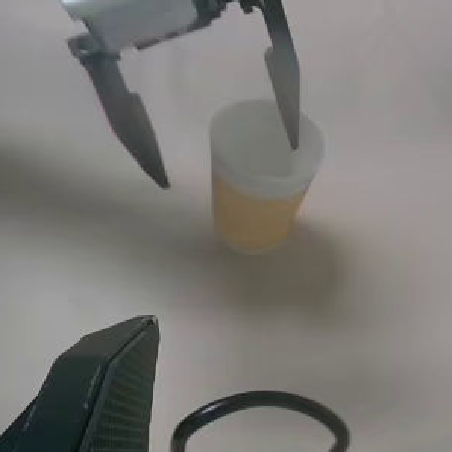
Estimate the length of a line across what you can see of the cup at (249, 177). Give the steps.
Actual span ≈ 5.9 cm
Edge pixels: (213, 177), (314, 177)
Span in pixels = 314 − 213 = 101 px
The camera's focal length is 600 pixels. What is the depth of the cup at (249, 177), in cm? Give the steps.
Depth = focal length × actual span ÷ span in pixels = 600 × 5.9 ÷ 101 = 35.0 cm
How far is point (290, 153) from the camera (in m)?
0.35
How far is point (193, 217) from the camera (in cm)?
41.6
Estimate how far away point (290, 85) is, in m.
0.30
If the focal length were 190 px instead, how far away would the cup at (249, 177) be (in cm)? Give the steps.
Depth = focal length × actual span ÷ span in pixels = 190 × 5.9 ÷ 101 = 11.1 cm
